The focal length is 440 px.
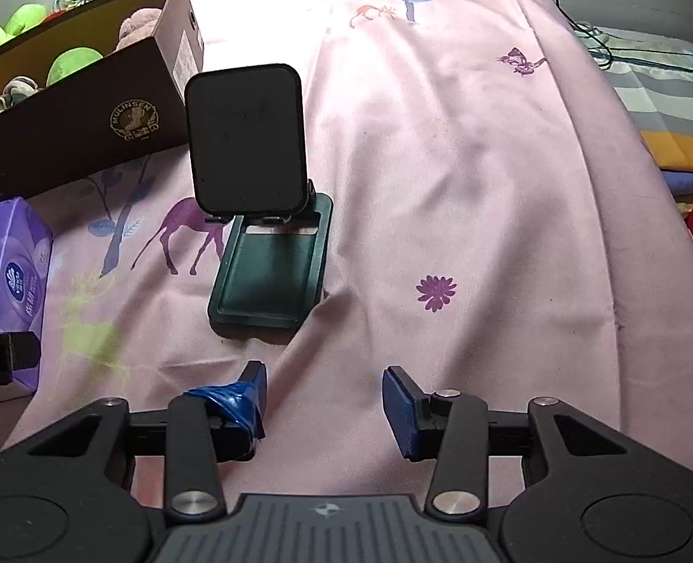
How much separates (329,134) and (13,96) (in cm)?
39.7

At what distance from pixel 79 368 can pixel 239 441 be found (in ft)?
0.755

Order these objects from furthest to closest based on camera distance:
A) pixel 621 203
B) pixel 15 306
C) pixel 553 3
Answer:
1. pixel 553 3
2. pixel 621 203
3. pixel 15 306

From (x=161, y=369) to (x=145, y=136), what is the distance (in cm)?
21.9

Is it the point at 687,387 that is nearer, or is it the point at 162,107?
the point at 687,387

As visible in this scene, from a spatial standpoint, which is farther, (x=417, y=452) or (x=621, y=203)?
(x=621, y=203)

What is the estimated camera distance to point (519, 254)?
0.922 ft

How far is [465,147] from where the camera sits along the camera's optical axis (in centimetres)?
33.5

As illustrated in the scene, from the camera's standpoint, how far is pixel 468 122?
35.1 cm

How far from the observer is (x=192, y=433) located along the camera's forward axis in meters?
0.076

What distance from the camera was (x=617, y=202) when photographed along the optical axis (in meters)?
0.296

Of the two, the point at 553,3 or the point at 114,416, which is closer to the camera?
the point at 114,416

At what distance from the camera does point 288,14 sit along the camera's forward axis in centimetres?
50.1

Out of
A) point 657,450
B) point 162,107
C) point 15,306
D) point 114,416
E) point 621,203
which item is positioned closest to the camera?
point 114,416

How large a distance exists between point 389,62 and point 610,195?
24.8cm

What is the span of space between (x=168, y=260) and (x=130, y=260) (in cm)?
3.8

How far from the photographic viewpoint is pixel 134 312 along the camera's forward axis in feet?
0.935

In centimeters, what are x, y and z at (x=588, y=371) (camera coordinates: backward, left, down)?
(-23.5, -14.4, 5.4)

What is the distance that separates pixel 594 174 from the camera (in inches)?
12.24

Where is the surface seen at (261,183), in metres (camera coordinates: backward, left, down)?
(-0.247, 0.048, -0.055)

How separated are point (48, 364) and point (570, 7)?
0.969 metres

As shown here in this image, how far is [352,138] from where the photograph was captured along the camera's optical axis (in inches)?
13.83

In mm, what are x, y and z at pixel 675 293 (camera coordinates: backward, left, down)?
(-252, -231, 11)
